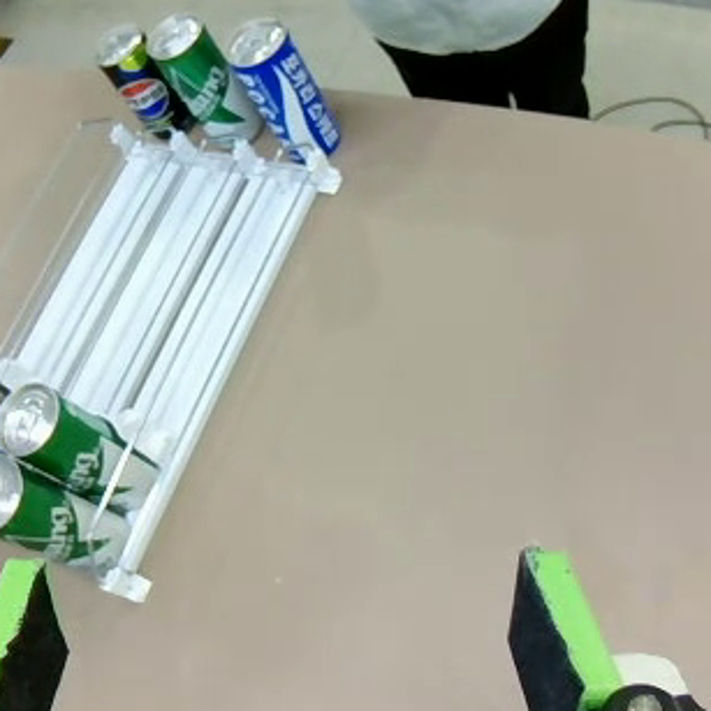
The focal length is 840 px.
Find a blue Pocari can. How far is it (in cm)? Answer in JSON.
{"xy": [265, 56], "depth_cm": 62.3}
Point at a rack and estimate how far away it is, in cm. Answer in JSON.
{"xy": [177, 230], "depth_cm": 73.9}
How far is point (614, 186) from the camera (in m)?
0.60
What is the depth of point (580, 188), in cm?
61.3
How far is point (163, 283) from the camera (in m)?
0.72
